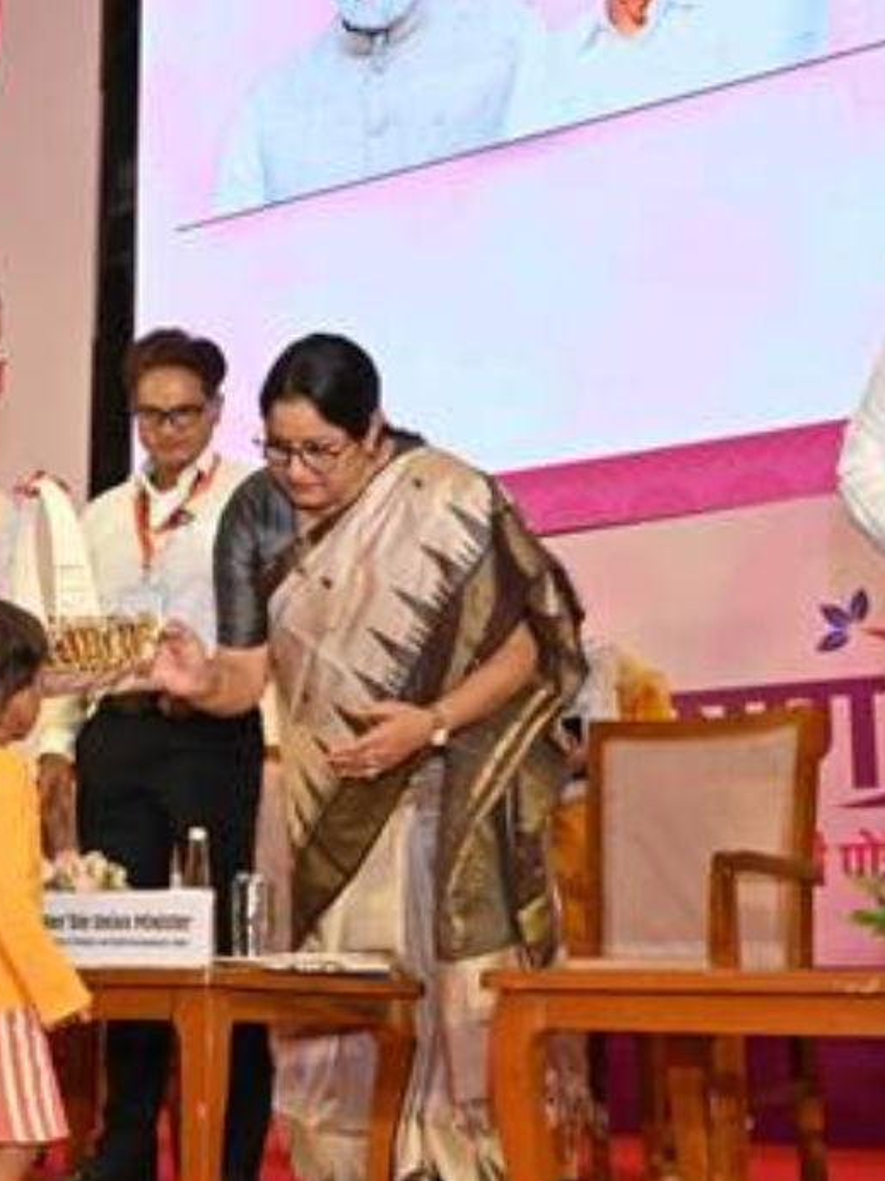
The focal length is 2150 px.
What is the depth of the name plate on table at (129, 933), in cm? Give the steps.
Edge pixels: (48, 930), (214, 925)
Physical span ≈ 19.2 cm
Span in pixels = √((214 − 48)² + (930 − 925)²) = 166 px
Distance from the camera = focal length × physical span / span in pixels = 2150 × 19.2 / 166 = 248.7 cm
